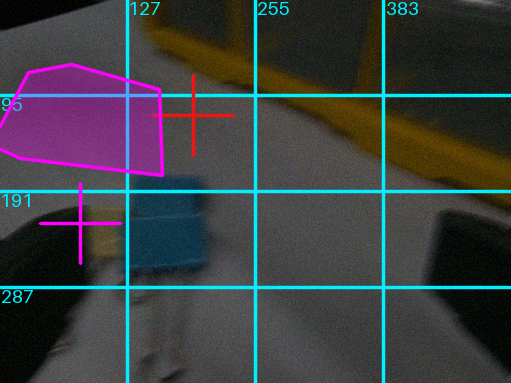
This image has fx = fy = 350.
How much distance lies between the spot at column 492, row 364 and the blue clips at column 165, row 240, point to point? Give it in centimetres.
14.7 centimetres
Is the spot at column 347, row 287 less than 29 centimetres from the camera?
yes
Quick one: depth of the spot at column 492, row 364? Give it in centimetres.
14.5 centimetres
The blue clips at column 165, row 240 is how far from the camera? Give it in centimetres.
16.9 centimetres
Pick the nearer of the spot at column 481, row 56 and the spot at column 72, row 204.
the spot at column 481, row 56
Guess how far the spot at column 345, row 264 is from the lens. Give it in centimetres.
18.0 centimetres
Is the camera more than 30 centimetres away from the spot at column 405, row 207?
no
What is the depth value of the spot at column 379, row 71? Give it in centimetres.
21.6 centimetres
